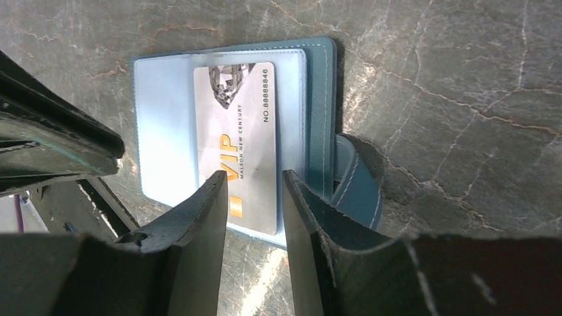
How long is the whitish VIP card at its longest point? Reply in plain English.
Around 3.3 inches long.
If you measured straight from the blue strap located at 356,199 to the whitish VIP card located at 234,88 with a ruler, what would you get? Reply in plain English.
Around 3.1 inches.
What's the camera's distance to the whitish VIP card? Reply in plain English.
Depth: 6.3 inches.
